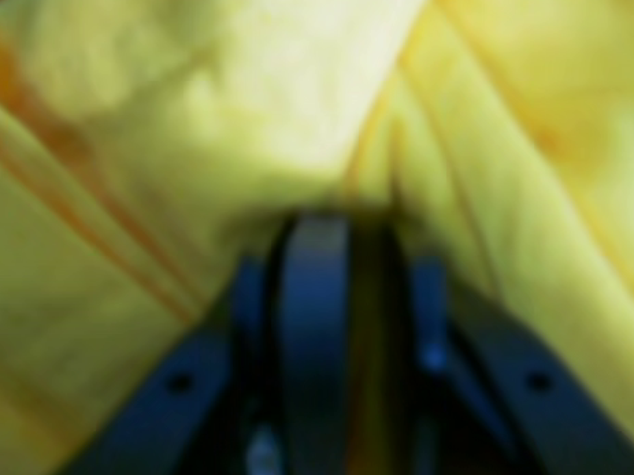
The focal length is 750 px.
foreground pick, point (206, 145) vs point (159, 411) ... Point (159, 411)
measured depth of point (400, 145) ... 11.7cm
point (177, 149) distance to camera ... 11.2cm
